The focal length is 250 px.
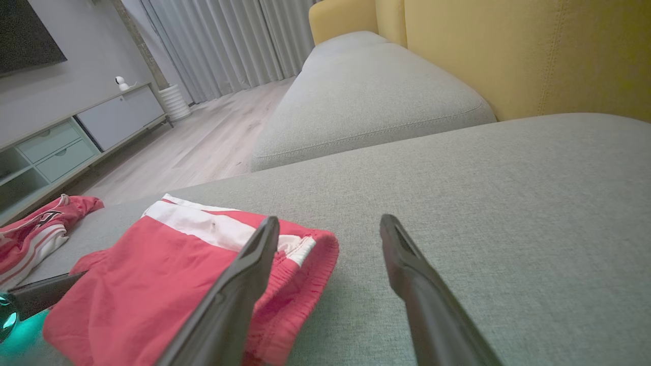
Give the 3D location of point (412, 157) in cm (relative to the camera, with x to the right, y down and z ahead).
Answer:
(10.8, -5.7, 31.1)

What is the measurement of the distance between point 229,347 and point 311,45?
147.93 inches

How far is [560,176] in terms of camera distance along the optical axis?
222mm

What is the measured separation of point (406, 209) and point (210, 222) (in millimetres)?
189

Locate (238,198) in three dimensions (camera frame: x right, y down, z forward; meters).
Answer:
(-0.116, -0.007, 0.331)

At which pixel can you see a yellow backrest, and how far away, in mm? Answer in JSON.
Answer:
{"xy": [508, 51], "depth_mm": 450}

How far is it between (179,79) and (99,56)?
1.162 metres

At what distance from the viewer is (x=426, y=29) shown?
0.906m

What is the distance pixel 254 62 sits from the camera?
3.330 meters

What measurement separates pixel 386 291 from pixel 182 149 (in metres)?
2.223

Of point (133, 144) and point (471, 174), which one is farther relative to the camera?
point (133, 144)

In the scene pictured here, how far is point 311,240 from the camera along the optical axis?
0.170 meters

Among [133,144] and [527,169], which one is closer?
[527,169]

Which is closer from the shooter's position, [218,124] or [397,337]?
[397,337]

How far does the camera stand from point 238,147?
5.460ft

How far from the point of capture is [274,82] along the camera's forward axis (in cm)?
339.8

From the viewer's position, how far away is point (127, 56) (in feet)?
8.629

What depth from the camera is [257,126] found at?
1938 millimetres
